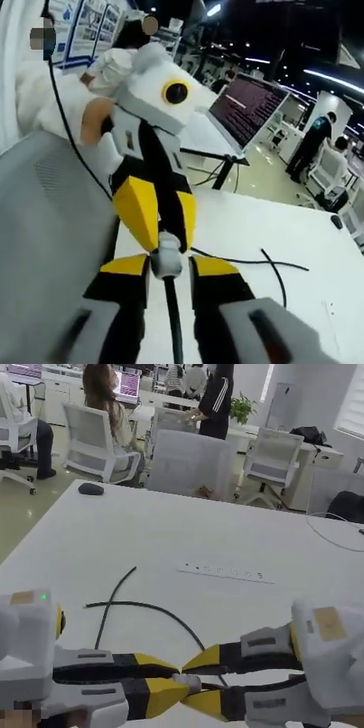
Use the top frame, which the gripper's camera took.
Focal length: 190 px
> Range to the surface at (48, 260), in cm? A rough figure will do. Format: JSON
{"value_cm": 19}
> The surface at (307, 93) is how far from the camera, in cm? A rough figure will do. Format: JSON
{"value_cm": 427}
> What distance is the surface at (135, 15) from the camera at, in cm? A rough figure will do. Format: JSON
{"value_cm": 290}
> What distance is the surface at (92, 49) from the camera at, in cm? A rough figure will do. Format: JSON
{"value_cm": 229}
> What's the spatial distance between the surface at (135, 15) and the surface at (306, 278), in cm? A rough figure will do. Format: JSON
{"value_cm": 484}
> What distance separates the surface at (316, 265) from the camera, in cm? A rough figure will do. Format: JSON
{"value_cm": 49}
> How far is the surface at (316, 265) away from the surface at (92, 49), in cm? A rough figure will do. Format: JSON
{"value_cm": 358}
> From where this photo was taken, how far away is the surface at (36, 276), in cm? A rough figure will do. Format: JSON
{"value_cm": 16}
